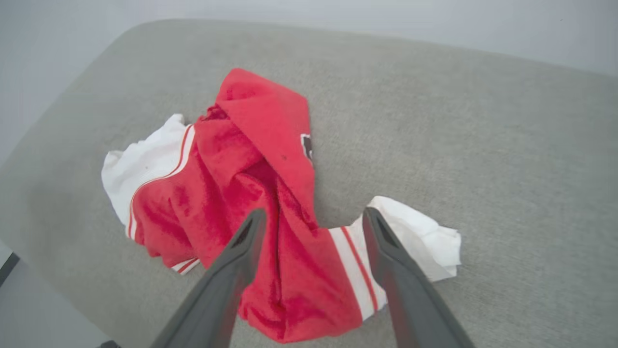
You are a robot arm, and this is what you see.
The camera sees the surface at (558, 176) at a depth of 0.214 m.
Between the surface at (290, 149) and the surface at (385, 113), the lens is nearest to the surface at (290, 149).
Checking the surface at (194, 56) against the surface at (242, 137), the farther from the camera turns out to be the surface at (194, 56).
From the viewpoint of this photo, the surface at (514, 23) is 0.388 m away.
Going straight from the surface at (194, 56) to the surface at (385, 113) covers 0.331 m.
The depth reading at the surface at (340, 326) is 0.166 m.
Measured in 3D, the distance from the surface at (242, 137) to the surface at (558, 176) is 0.296 m.
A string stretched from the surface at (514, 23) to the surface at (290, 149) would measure 0.464 m.
